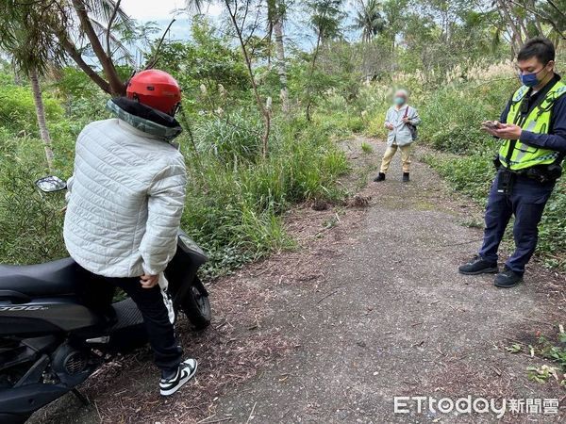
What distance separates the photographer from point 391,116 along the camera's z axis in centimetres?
608

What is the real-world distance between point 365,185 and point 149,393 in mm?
4518

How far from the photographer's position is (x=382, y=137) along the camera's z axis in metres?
9.77

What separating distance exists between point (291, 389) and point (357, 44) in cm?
1987

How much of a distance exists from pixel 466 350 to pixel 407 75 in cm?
1147

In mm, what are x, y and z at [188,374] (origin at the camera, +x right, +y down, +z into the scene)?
(-593, 1019, 2273)

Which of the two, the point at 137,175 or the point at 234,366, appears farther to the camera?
the point at 234,366

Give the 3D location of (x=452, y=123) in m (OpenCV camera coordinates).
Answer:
(3.89, -2.03, 8.34)

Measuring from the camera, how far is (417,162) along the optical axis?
23.9ft

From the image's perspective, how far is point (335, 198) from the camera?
514cm

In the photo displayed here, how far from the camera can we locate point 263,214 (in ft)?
14.1

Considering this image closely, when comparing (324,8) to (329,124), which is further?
(329,124)

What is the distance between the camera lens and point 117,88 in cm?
357

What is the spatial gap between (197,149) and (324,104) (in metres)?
6.46

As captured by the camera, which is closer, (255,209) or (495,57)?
(255,209)

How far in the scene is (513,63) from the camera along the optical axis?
9.40 metres

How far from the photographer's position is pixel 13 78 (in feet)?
66.7

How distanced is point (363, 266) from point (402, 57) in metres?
12.9

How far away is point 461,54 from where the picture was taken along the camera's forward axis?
1191 cm

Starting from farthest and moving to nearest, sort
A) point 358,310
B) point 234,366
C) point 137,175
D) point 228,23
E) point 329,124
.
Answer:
point 329,124
point 228,23
point 358,310
point 234,366
point 137,175

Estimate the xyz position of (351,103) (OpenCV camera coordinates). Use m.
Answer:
(2.22, -3.53, 11.78)

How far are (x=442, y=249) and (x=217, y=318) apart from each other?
92.0 inches

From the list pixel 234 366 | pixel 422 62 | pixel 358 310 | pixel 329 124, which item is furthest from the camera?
pixel 422 62
